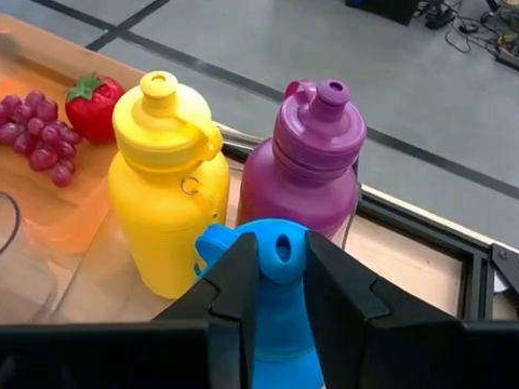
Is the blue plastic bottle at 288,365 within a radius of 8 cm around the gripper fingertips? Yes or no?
Yes
